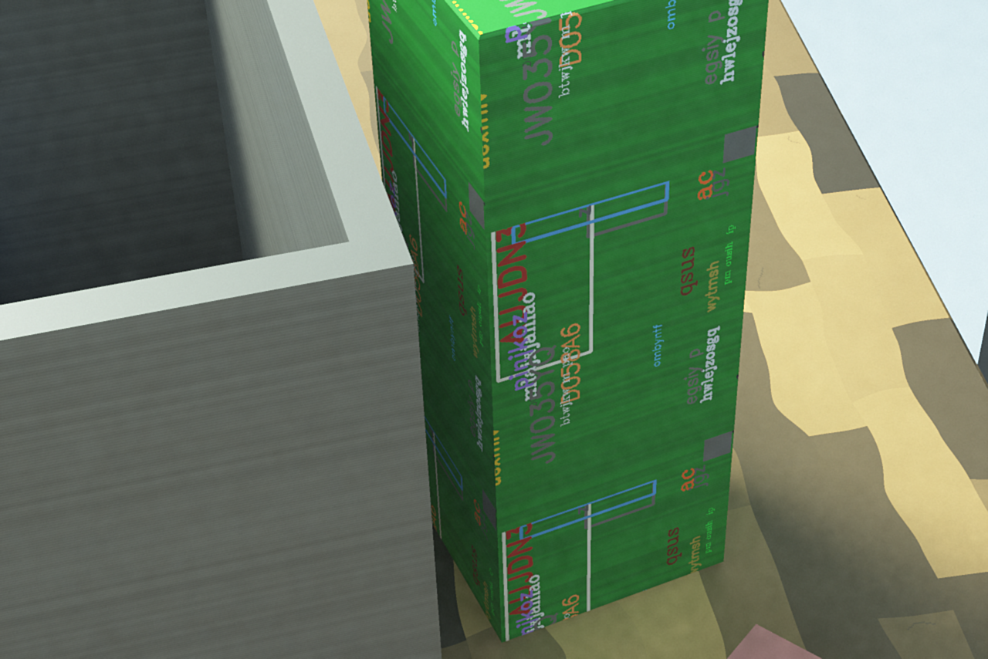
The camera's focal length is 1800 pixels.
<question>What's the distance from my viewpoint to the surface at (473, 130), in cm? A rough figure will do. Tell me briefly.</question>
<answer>It's roughly 41 cm from the lens.</answer>
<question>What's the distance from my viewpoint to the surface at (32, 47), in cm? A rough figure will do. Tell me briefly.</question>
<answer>It's roughly 58 cm from the lens.</answer>
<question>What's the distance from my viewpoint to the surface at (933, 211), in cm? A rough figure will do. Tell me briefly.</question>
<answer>It's roughly 195 cm from the lens.</answer>
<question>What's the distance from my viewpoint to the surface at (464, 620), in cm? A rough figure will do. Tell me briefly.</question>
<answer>It's roughly 53 cm from the lens.</answer>
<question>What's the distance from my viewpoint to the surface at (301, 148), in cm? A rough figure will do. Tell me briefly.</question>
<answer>It's roughly 36 cm from the lens.</answer>
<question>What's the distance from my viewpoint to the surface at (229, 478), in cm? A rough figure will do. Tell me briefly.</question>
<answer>It's roughly 33 cm from the lens.</answer>
